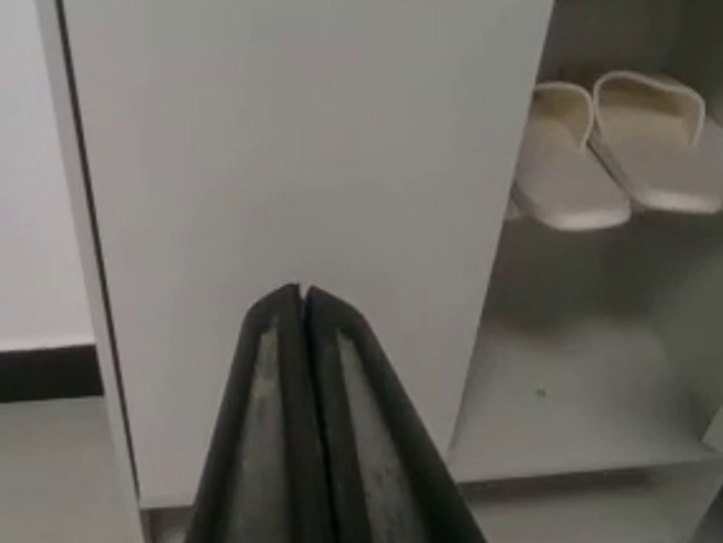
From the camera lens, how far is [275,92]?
460 mm

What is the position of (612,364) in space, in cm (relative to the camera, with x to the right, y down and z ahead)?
(23.9, 9.2, 84.9)

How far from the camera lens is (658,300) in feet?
2.867

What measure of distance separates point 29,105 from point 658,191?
20.61 inches

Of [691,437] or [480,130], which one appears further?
[691,437]

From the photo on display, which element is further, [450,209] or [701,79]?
[701,79]

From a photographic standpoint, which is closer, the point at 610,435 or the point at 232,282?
the point at 232,282

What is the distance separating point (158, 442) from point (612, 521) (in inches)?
19.62

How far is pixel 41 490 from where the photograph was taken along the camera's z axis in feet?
2.738

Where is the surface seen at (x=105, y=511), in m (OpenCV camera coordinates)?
(-0.265, 0.248, 0.823)

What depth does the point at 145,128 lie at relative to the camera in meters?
0.450

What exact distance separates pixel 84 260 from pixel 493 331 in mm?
488

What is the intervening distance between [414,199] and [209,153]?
5.19 inches

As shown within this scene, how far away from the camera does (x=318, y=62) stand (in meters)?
0.457

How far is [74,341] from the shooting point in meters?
0.897

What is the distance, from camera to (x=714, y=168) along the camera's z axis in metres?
0.686

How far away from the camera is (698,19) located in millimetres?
804

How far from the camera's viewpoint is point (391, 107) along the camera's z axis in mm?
485

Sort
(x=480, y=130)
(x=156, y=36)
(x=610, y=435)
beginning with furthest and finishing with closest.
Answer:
(x=610, y=435)
(x=480, y=130)
(x=156, y=36)

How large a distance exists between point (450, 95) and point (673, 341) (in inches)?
18.37

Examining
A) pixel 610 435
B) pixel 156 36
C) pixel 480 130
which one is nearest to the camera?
pixel 156 36

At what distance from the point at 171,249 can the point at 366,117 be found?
13.8cm

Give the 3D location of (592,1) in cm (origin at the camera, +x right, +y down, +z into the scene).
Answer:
(20.0, -23.9, 81.0)
